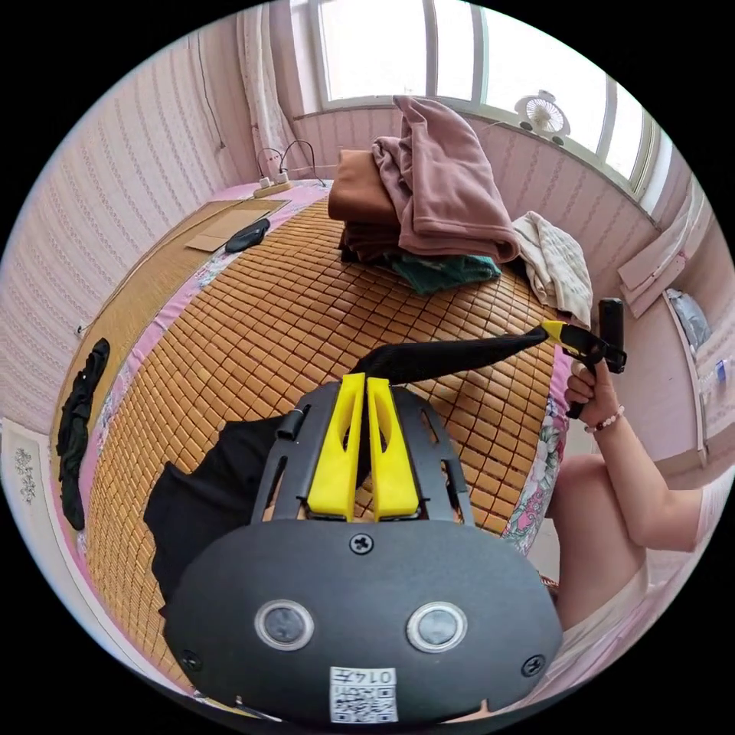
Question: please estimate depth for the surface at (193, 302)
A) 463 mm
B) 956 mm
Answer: A

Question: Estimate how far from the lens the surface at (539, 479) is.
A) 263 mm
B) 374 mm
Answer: A

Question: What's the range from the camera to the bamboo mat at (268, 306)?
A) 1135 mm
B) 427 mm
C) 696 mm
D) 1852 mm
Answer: B

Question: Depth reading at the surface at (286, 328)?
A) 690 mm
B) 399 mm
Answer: B

